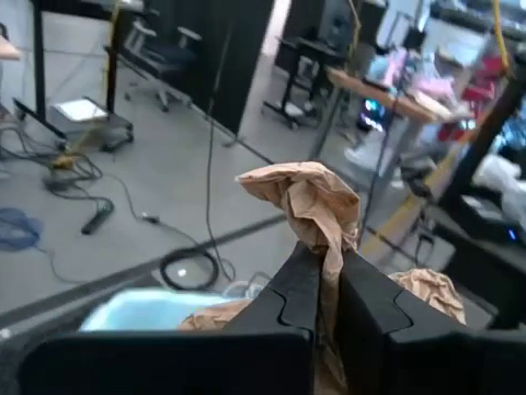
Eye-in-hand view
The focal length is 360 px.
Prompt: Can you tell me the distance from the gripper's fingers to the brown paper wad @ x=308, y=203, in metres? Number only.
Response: 0.02

